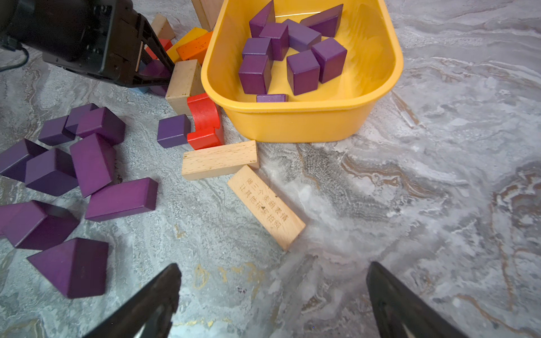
If I'm the end effector, what's the offset to the purple cube near (303, 66) from my fingertips? Reply in plain English. Relative to the jaws and in their own frame, the purple cube near (303, 66) is 3.3 cm to the right, 8.6 cm up and 16.1 cm forward.
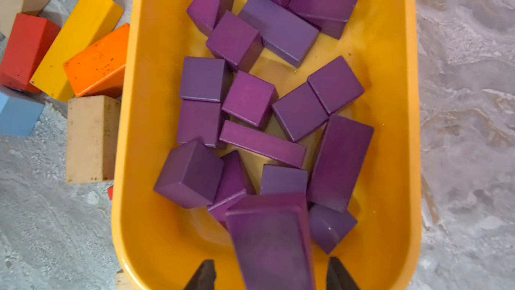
If I'm the end effector, what's the offset to the purple brick near (323, 3) from my fingertips? Reply in plain English. Relative to the jaws and in their own frame, the purple brick near (323, 3) is 4.1 cm to the right, 8.2 cm up and 14.9 cm forward.
